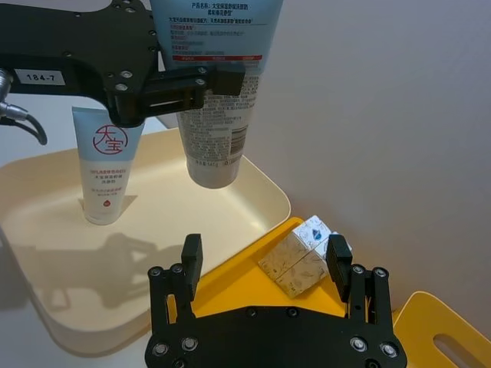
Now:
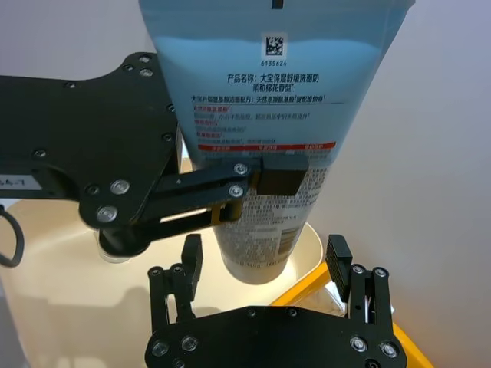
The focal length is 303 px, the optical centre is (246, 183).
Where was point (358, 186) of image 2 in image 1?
[318, 146]
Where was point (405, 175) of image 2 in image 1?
[355, 131]
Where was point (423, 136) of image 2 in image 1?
[368, 96]
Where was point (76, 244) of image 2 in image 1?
[61, 210]
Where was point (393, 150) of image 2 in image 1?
[344, 110]
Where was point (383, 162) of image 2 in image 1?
[337, 122]
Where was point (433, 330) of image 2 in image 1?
[383, 265]
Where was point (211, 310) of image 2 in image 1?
hidden
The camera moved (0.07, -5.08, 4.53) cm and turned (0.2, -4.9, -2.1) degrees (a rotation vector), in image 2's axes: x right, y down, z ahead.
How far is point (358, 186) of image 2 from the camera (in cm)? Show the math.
Same point in image 1: (318, 146)
Lens distortion: small
Corrected for the turn = (318, 146) rotated by (-0.2, 4.9, 2.1) degrees = (347, 149)
Disparity in y = 149 - 186 = -37 px
Pixels from centre = 149 - 183 = -34 px
Depth = (focal length · move down - pixels from centre · move ahead) / disparity = (303 · (-5.08) - (-34) · 4.53) / (-37) = (-1539.24 - (-154.02)) / (-37) = -1385.22 / (-37) = 37.4 cm
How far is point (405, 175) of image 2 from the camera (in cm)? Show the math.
Same point in image 1: (355, 131)
Lens distortion: small
Corrected for the turn = (355, 131) rotated by (-0.2, 4.9, 2.1) degrees = (387, 135)
Disparity in y = 135 - 175 = -40 px
Pixels from centre = 135 - 183 = -48 px
Depth = (focal length · move down - pixels from centre · move ahead) / disparity = (303 · (-5.08) - (-48) · 4.53) / (-40) = (-1539.24 - (-217.44)) / (-40) = -1321.8 / (-40) = 33.0 cm
